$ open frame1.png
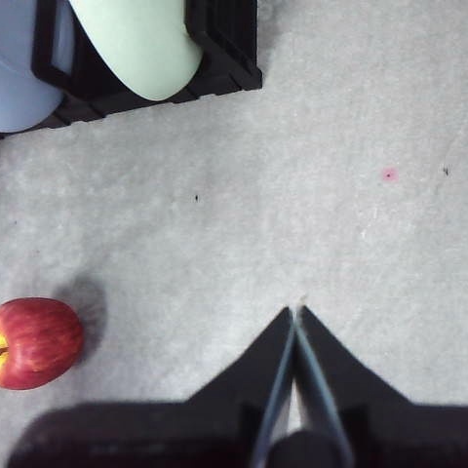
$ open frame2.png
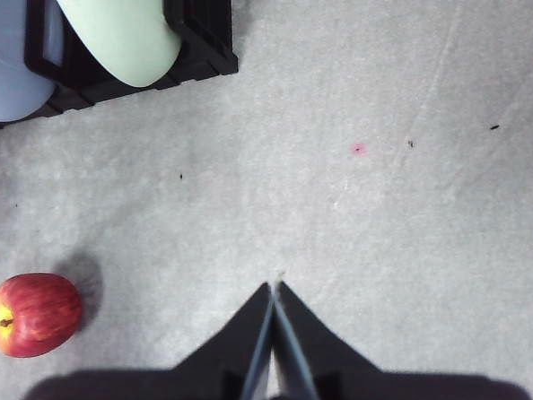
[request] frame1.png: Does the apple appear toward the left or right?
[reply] left
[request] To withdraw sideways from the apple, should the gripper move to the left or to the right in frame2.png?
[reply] right
